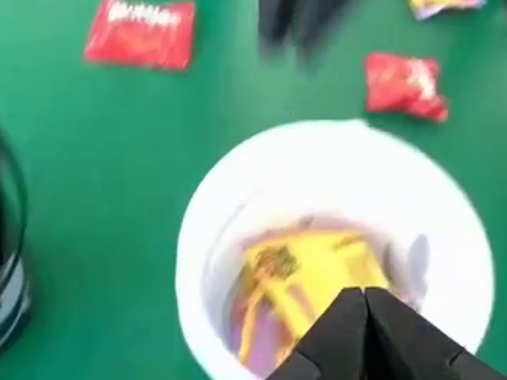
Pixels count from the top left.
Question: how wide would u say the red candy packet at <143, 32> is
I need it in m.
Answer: Roughly 0.082 metres.

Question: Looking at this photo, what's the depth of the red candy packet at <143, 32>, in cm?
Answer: Looks like 41.0 centimetres.

